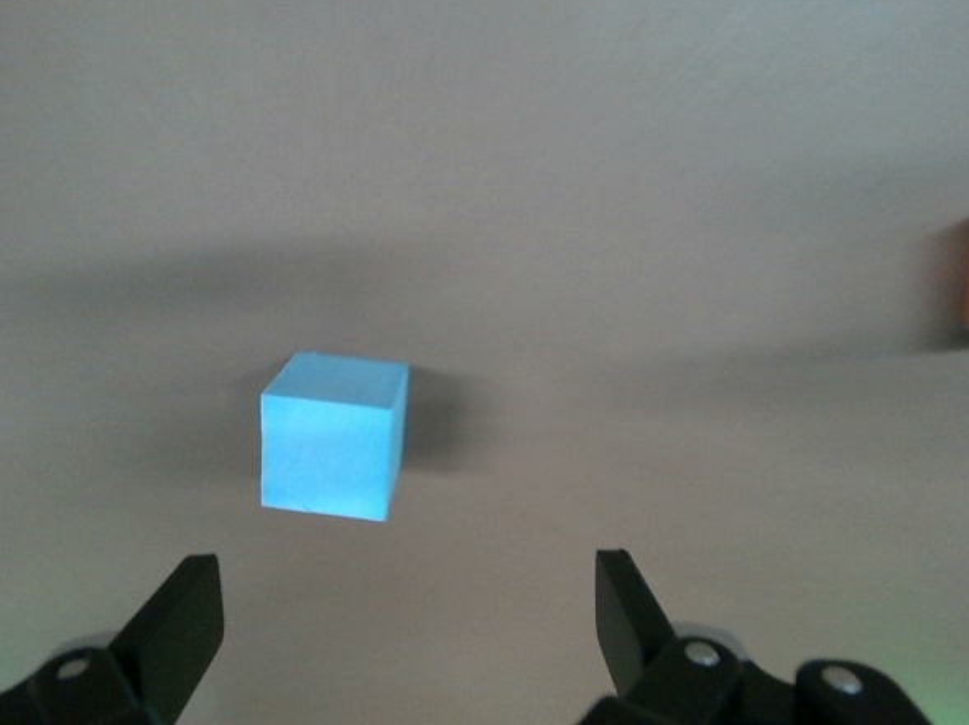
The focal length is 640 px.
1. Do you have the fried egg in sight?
No.
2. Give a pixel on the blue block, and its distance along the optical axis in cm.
(329, 446), 27 cm
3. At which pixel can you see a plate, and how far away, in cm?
I can't answer that: there isn't a plate in the photo.
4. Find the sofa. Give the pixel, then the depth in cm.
I can't tell, because I don't see any sofa.
